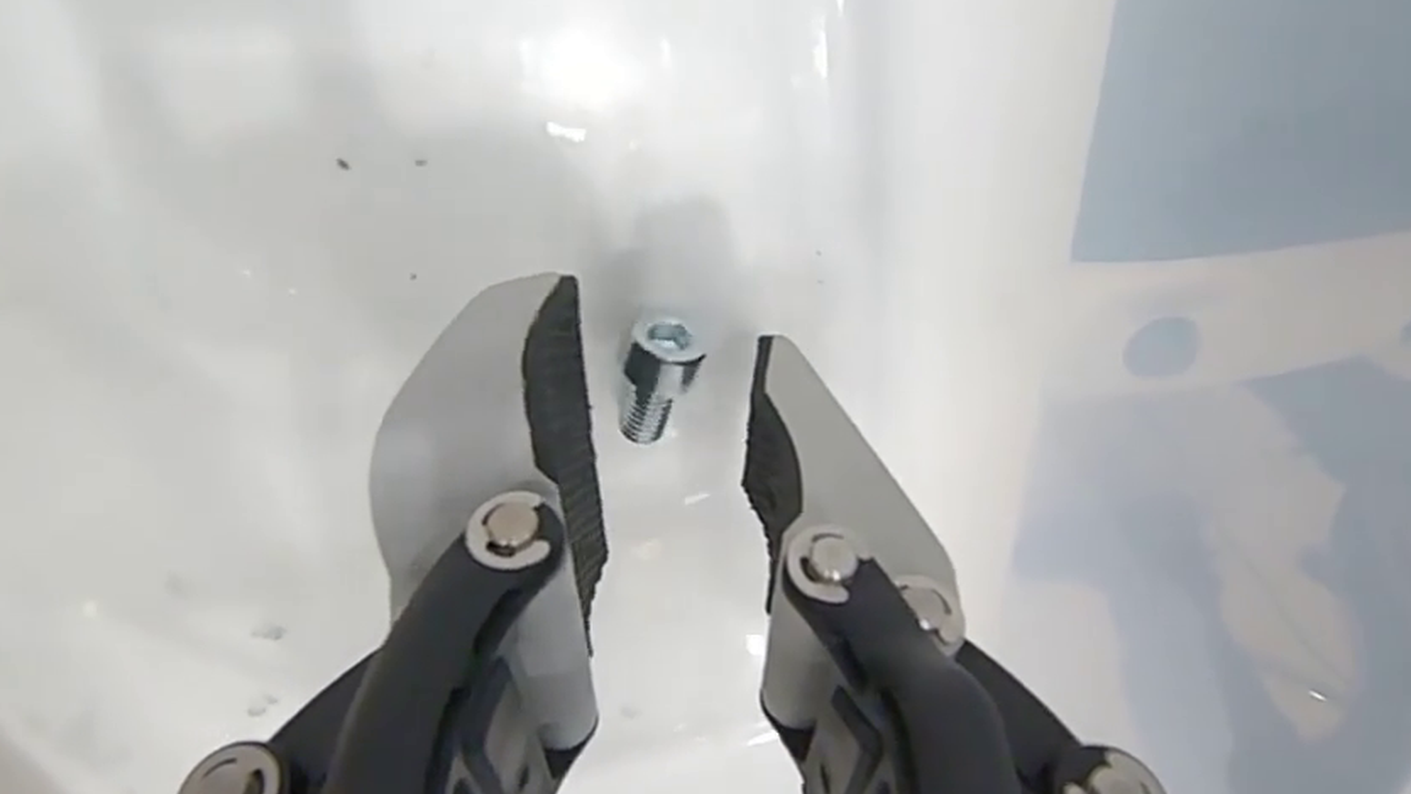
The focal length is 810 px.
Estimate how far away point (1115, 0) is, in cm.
10.8
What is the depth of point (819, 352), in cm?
13.3
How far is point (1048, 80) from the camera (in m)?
0.11
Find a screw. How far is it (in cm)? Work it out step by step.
Position in the image: (665, 352)
Opposite edges: (630, 438), (677, 320)
Span in pixels = sqrt((677 - 630)^2 + (438 - 320)^2) = 127 px
Actual span: about 2.1 cm
Depth = focal length * actual span / span in pixels = 810 * 2.1 / 127 = 13.4 cm
